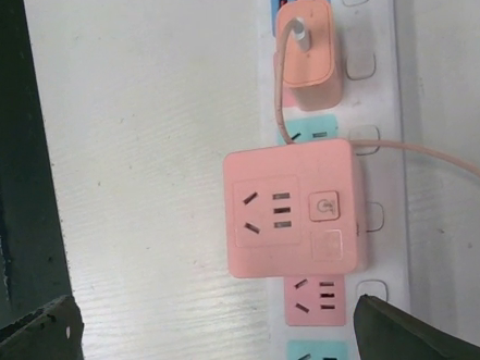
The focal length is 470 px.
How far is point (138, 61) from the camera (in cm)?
33.4
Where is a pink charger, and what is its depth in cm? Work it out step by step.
Position in the image: (294, 184)
Opposite edges: (291, 145), (298, 275)
Size in pixels = sqrt((298 - 291)**2 + (275 - 145)**2) = 130 px
Real size ~ 5.7 cm
Distance = focal length * real size / size in pixels = 470 * 5.7 / 130 = 20.6 cm
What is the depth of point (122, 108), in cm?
33.9
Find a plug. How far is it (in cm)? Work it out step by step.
Position in the image: (312, 77)
Opposite edges: (285, 57), (339, 50)
Size in pixels = sqrt((339 - 285)**2 + (57 - 50)**2) = 54 px
Real size ~ 2.5 cm
Distance = focal length * real size / size in pixels = 470 * 2.5 / 54 = 21.8 cm
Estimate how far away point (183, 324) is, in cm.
32.0
